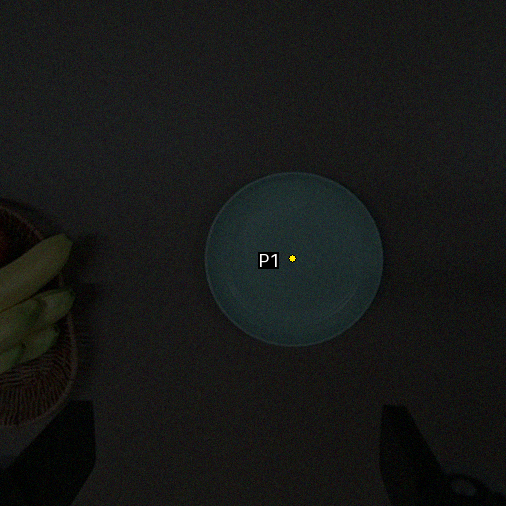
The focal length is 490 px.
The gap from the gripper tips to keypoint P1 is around 40 cm.
